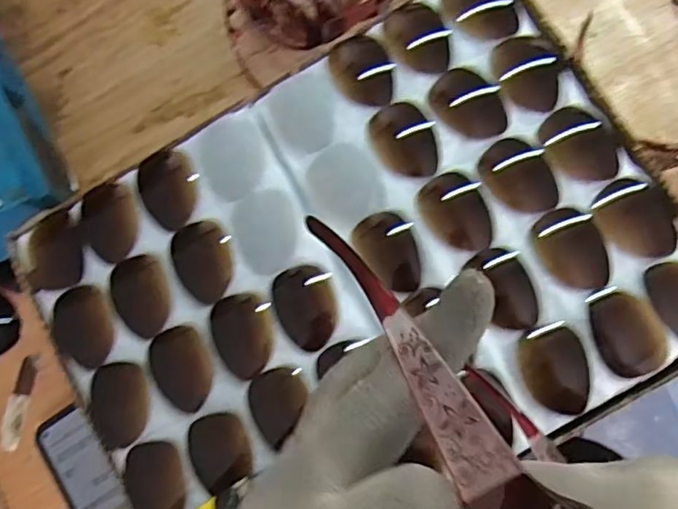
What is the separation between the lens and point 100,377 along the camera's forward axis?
0.429m

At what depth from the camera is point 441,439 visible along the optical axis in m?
0.159

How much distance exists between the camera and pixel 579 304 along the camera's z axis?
38.5 cm

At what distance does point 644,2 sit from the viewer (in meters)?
0.530

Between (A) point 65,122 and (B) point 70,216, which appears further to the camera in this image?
(A) point 65,122

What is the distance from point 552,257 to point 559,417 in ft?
0.392

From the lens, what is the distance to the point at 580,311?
384 millimetres

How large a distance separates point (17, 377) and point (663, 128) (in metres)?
0.637

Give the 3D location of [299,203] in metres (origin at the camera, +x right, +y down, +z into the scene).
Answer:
(-0.029, -0.037, 0.435)

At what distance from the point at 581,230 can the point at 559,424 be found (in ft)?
0.468

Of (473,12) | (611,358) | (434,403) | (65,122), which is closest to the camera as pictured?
(434,403)

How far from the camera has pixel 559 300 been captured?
0.388 metres

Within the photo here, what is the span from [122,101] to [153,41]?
0.228 feet

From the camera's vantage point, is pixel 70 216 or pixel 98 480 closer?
pixel 70 216

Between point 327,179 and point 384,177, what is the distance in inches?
1.70

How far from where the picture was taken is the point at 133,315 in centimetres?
43.3

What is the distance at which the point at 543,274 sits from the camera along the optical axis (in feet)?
1.285

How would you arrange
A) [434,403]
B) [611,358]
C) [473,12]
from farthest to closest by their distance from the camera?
[473,12]
[611,358]
[434,403]

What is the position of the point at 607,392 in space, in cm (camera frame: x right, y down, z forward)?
(17.7, 9.0, 37.4)

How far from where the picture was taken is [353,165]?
43.1 centimetres

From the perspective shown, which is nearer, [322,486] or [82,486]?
[322,486]

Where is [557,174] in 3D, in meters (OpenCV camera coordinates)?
(0.154, -0.057, 0.405)

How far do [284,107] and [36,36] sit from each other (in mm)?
337
